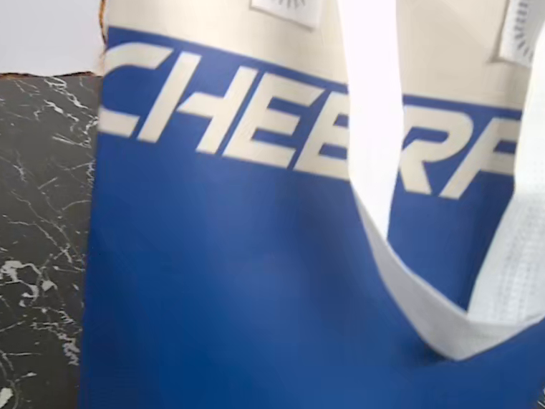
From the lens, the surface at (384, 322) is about 17 centimetres away.
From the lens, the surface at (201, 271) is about 15 centimetres away.
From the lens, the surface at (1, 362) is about 25 centimetres away.
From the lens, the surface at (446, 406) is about 19 centimetres away.
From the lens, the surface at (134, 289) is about 15 centimetres away.
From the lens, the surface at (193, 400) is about 16 centimetres away.
